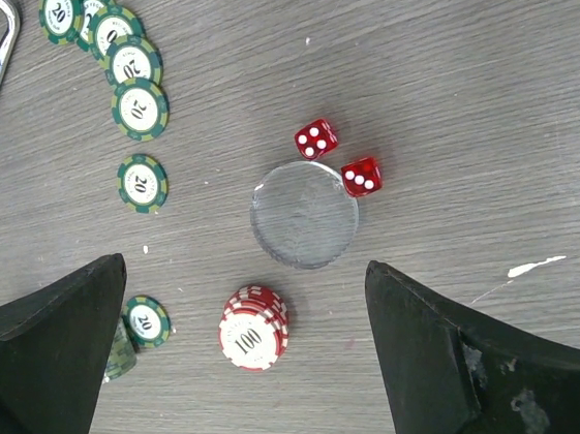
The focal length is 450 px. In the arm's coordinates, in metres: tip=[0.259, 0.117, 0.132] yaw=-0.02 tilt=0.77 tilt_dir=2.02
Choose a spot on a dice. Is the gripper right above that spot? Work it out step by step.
Dice: pixel (362, 174)
Going straight down, the gripper lands at: (328, 210)
Error right in the picture ≈ 0.020 m
Error up in the picture ≈ 0.023 m
Picture right, in the arm's axes = (cos(yaw), sin(yaw)) = (cos(-0.02), sin(-0.02)) = (1.000, -0.020)
Picture up, in the arm's axes = (-sin(yaw), cos(yaw)) = (0.020, 1.000)
Move = error right · picture right + error up · picture up = 0.020 · (1.000, -0.020) + 0.023 · (0.020, 1.000) = (0.020, 0.023) m
Goal = tip + move = (0.259, 0.117) + (0.020, 0.023) = (0.279, 0.140) m
Length of the move = √(0.020² + 0.023²) = 0.030 m
Lined up (within 0.02 m)? 0.030 ≥ 0.02, so no
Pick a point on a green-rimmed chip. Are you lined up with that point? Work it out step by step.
Green-rimmed chip: pixel (143, 182)
Going straight down, the gripper lands at: (328, 210)
Error right in the picture ≈ -0.126 m
Error up in the picture ≈ 0.009 m
Picture right, in the arm's axes = (cos(yaw), sin(yaw)) = (cos(-0.02), sin(-0.02)) = (1.000, -0.020)
Picture up, in the arm's axes = (-sin(yaw), cos(yaw)) = (0.020, 1.000)
Move = error right · picture right + error up · picture up = -0.126 · (1.000, -0.020) + 0.009 · (0.020, 1.000) = (-0.126, 0.012) m
Goal = tip + move = (0.259, 0.117) + (-0.126, 0.012) = (0.133, 0.129) m
Length of the move = √((-0.126)² + 0.012²) = 0.127 m
Lined up (within 0.02 m)? 0.127 ≥ 0.02, so no
